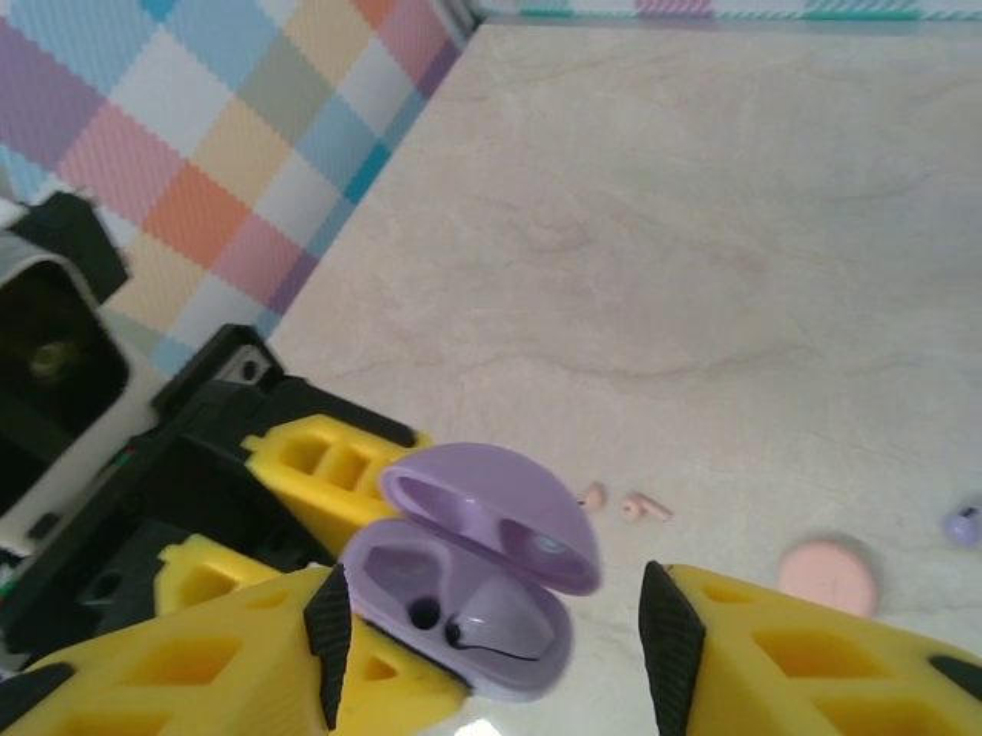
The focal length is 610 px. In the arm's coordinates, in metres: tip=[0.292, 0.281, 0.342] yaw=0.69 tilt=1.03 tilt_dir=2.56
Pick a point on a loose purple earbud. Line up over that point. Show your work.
Loose purple earbud: pixel (962, 526)
Going straight down, the gripper lands at: (553, 614)
Error right in the image ≈ 0.124 m
Error up in the image ≈ 0.065 m
Image right, in the arm's axes = (cos(yaw), sin(yaw)) = (cos(0.69), sin(0.69)) = (0.771, 0.637)
Image up, in the arm's axes = (-sin(yaw), cos(yaw)) = (-0.637, 0.771)
Move = error right × image right + error up × image up = 0.124 × (0.771, 0.637) + 0.065 × (-0.637, 0.771) = (0.054, 0.129) m
Goal = tip + move = (0.292, 0.281) + (0.054, 0.129) = (0.346, 0.410) m
Length of the move = √(0.054² + 0.129²) = 0.140 m
Already lined up (within 0.02 m)? 0.140 ≥ 0.02, so no
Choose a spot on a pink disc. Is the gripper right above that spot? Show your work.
Pink disc: pixel (829, 572)
Going straight down, the gripper lands at: (553, 614)
Error right in the image ≈ 0.055 m
Error up in the image ≈ 0.046 m
Image right, in the arm's axes = (cos(yaw), sin(yaw)) = (cos(0.69), sin(0.69)) = (0.771, 0.637)
Image up, in the arm's axes = (-sin(yaw), cos(yaw)) = (-0.637, 0.771)
Move = error right × image right + error up × image up = 0.055 × (0.771, 0.637) + 0.046 × (-0.637, 0.771) = (0.013, 0.071) m
Goal = tip + move = (0.292, 0.281) + (0.013, 0.071) = (0.305, 0.352) m
Length of the move = √(0.013² + 0.071²) = 0.072 m
Lined up (within 0.02 m)? 0.072 ≥ 0.02, so no
